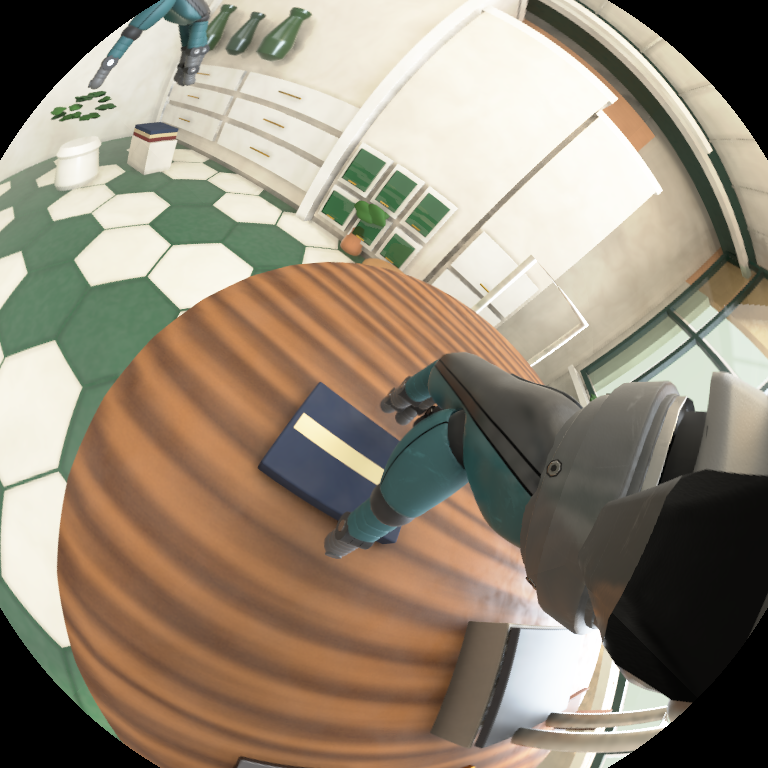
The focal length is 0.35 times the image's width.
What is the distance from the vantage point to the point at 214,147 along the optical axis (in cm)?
152.1

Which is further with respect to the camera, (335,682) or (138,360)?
(138,360)

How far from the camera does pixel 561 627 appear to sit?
0.179 meters

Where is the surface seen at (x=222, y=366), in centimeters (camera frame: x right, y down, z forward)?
(-13.5, -1.5, 19.5)

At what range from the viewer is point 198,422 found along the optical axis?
162mm

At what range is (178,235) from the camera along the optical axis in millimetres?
1060

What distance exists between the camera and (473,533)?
25.5 cm

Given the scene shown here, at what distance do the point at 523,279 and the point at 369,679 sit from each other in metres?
2.105

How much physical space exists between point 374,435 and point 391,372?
10.5 cm

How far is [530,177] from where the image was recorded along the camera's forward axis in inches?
49.17

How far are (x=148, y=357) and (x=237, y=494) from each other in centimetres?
13.3

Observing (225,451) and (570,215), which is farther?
(570,215)

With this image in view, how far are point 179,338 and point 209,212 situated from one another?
6.198 feet

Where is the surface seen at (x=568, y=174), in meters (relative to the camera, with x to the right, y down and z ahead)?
(1.227, -1.393, 1.084)

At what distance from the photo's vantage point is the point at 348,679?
0.359ft

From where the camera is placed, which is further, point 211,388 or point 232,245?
point 232,245

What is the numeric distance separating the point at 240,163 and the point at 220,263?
1.537m

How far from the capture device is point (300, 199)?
5.866 feet

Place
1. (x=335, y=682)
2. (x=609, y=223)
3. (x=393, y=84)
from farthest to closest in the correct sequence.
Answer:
(x=609, y=223) > (x=393, y=84) > (x=335, y=682)

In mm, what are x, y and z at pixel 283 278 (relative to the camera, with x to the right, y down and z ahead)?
(-122, -128, 292)

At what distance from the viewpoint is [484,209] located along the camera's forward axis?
1.479 meters

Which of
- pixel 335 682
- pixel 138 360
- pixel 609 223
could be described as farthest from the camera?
pixel 609 223

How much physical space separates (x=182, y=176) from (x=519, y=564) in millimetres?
2929
